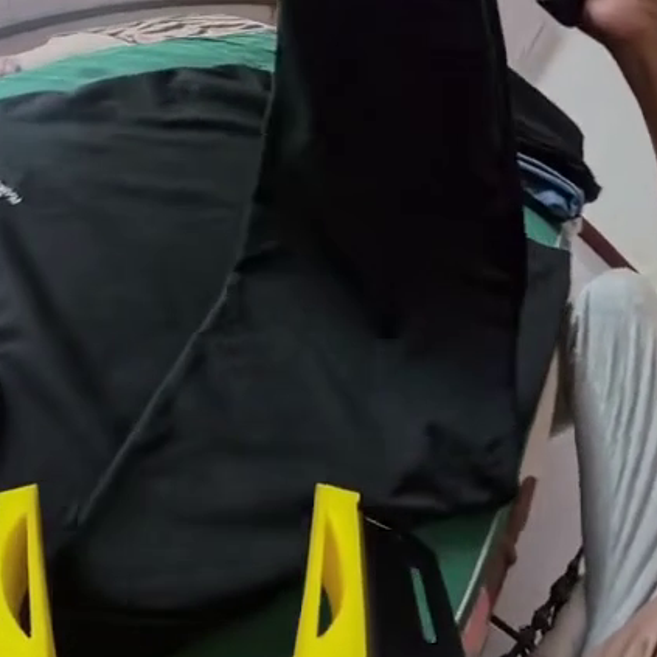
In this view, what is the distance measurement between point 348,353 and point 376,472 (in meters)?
0.108

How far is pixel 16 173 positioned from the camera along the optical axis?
39.0cm

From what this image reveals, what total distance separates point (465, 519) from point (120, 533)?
0.251 m

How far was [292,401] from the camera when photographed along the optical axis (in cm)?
30.9

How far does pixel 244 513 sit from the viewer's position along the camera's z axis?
23.9 centimetres

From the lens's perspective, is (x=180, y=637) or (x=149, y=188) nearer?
(x=180, y=637)

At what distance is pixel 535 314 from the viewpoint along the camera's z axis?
0.572 meters

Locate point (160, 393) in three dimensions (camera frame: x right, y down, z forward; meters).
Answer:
(-0.109, 0.040, 0.274)

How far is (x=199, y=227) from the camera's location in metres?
0.414

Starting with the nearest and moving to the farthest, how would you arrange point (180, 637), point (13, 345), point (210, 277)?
point (180, 637) → point (13, 345) → point (210, 277)

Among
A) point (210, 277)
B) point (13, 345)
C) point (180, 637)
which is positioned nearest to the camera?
point (180, 637)

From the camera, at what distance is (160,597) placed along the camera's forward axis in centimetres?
18.4

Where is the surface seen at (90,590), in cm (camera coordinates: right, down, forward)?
(-11.7, 12.8, 16.9)

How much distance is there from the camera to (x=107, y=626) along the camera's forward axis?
0.162 m

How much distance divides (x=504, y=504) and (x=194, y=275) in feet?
1.027

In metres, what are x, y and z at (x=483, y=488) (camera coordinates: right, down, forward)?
(0.124, 0.110, 0.321)

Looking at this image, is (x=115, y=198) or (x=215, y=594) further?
(x=115, y=198)

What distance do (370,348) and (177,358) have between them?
158mm

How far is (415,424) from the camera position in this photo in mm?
325

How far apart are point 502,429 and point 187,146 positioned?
1.491ft

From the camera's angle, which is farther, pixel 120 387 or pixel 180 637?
pixel 120 387

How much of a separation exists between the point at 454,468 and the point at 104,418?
24.7cm

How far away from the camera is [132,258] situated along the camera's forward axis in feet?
1.155
